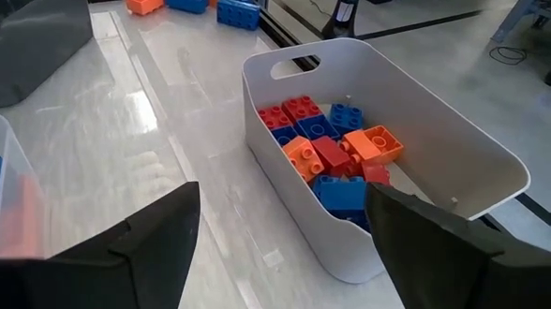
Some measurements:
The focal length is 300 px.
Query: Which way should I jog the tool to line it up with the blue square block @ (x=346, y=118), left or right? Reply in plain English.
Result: Right, as far as I can tell.
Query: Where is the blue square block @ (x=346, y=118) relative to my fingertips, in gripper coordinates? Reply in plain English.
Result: Move the gripper 8.7 cm to the right, 2.6 cm down and 20.4 cm forward.
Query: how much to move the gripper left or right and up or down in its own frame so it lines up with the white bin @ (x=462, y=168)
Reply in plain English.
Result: The alignment correction needed for the white bin @ (x=462, y=168) in the gripper's frame is 15.8 cm to the right and 4.4 cm down.
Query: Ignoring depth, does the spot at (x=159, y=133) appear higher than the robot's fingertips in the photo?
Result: Yes.
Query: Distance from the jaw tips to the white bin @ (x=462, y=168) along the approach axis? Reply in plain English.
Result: 12.3 cm more.
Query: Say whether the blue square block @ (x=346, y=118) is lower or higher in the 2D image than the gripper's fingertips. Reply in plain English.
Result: In the 2D image, the blue square block @ (x=346, y=118) appears higher than the gripper's fingertips.
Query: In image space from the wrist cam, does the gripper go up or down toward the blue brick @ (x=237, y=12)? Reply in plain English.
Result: Up, in its own frame.
